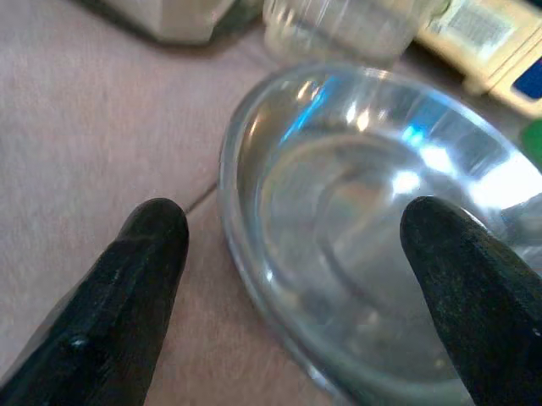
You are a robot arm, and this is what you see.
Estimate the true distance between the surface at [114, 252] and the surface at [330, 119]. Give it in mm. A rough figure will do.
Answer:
125 mm
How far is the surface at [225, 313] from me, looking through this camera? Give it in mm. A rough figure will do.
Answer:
114 mm
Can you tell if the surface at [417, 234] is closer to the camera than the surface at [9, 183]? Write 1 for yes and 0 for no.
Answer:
1
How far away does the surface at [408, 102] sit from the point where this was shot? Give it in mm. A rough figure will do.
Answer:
173 mm
